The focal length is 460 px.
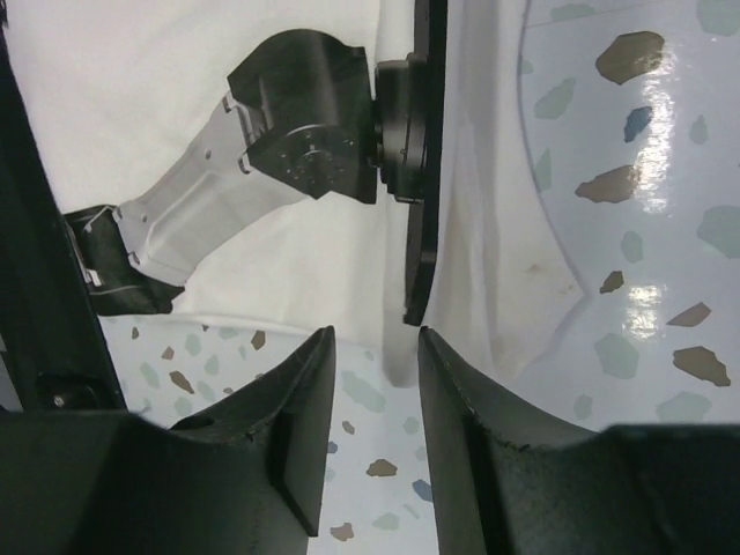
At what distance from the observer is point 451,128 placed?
16.9 cm

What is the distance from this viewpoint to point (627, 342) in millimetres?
172

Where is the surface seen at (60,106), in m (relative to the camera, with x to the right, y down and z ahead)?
(-0.133, -0.074, 0.188)

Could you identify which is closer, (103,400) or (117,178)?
(117,178)

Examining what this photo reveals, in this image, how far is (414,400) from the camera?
8.69 inches

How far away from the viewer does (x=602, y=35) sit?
0.475 ft

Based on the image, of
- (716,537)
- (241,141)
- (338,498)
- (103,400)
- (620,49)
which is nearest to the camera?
(716,537)

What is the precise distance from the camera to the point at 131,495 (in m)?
0.036

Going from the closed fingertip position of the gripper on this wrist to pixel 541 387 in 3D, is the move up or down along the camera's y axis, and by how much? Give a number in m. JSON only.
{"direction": "down", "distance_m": 0.026}

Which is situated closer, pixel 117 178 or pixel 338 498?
pixel 117 178

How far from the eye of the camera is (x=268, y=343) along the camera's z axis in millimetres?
247

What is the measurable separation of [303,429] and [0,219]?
0.325 meters

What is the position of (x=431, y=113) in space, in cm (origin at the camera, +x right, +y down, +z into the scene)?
(1.6, -5.3, 14.0)

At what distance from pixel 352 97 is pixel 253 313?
0.369 ft

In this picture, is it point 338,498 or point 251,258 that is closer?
point 251,258

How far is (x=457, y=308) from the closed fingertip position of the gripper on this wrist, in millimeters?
49

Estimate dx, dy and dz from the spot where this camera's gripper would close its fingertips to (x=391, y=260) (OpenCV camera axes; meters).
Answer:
(0.006, -0.027, 0.022)

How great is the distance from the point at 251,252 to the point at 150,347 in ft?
0.460

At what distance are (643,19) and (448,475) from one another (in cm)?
14.7

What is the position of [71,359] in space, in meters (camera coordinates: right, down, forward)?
(-0.222, 0.053, 0.323)

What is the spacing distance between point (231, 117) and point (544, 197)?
12.0cm

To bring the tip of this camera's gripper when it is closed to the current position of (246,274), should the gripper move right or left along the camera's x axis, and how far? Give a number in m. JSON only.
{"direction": "left", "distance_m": 0.058}

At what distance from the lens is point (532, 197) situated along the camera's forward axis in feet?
0.555

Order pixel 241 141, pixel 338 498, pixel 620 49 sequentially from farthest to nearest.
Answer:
pixel 338 498, pixel 241 141, pixel 620 49

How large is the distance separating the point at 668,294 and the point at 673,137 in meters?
0.054

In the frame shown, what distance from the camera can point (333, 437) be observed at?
25.0 centimetres

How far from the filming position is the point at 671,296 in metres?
0.161
